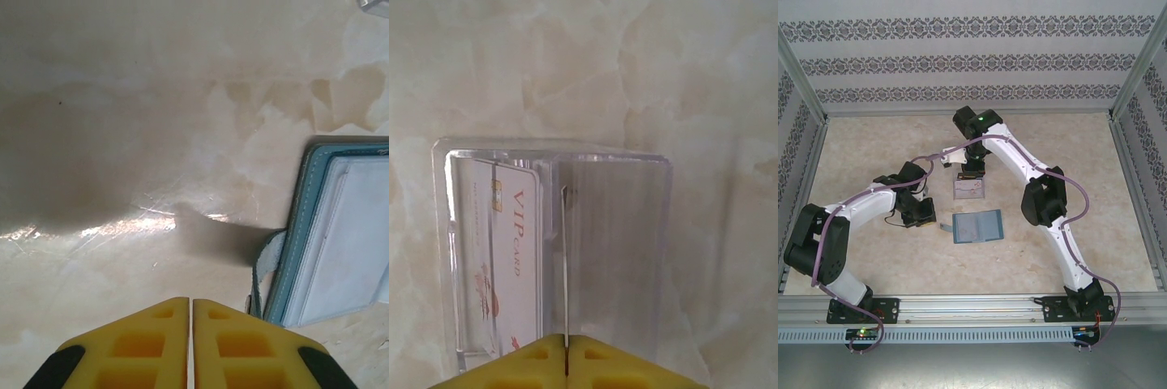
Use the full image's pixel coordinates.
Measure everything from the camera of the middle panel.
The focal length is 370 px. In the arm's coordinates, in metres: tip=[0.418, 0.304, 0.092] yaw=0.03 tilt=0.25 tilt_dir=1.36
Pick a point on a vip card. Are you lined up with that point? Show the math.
Vip card: pixel (506, 258)
Spot straight below the gripper: (563, 311)
Offset right in the image ≈ -0.020 m
Offset up in the image ≈ 0.012 m
Image right, in the arm's axes = (cos(yaw), sin(yaw)) = (cos(0.03), sin(0.03)) = (1.000, 0.030)
Image up, in the arm's axes = (-sin(yaw), cos(yaw)) = (-0.030, 1.000)
Move = offset right × image right + offset up × image up = -0.020 × (1.000, 0.030) + 0.012 × (-0.030, 1.000) = (-0.020, 0.011) m
Target = tip + move = (0.418, 0.304) + (-0.020, 0.011) = (0.398, 0.315) m
Distance to move = √((-0.020)² + 0.011²) = 0.023 m
Lined up (within 0.02 m)? 0.023 ≥ 0.02, so no
